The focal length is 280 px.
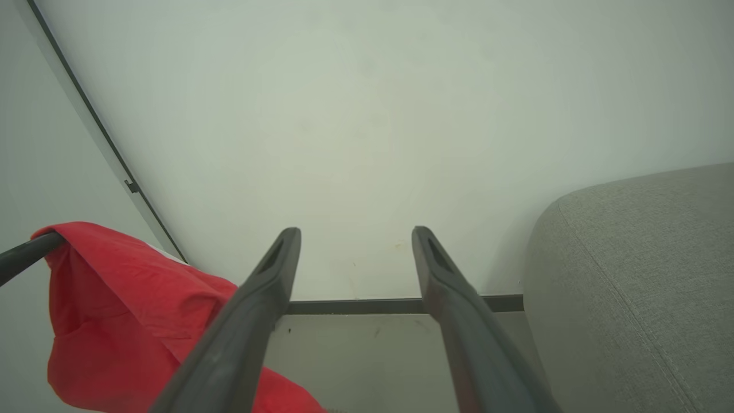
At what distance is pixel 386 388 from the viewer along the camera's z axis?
1.942 feet

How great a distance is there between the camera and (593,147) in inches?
17.35

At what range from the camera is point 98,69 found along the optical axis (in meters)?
0.579

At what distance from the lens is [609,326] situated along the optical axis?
0.822ft

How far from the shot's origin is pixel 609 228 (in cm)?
31.7

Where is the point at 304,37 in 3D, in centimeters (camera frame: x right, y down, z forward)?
(-10.5, -31.6, 46.3)

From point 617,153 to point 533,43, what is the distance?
22.1 centimetres

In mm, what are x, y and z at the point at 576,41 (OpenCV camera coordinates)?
(291, -259, 378)

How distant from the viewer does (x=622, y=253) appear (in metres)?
0.284

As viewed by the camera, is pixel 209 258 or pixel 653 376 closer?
pixel 653 376

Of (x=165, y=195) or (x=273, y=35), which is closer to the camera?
(x=273, y=35)

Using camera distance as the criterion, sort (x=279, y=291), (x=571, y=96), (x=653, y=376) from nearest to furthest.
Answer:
1. (x=279, y=291)
2. (x=653, y=376)
3. (x=571, y=96)

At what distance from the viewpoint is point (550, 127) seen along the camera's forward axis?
44.3 cm

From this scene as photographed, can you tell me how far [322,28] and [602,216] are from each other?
1.597ft

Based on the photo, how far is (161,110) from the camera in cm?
60.1

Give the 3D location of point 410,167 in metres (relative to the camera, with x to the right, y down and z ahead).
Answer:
(0.083, -0.115, 0.537)

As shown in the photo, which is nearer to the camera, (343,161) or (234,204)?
(343,161)

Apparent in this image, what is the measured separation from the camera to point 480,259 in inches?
24.01

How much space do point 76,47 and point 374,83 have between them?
651 mm

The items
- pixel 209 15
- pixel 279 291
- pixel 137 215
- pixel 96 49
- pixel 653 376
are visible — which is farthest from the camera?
pixel 137 215

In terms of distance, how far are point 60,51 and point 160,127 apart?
10.57 inches

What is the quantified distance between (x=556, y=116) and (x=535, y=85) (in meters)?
0.060
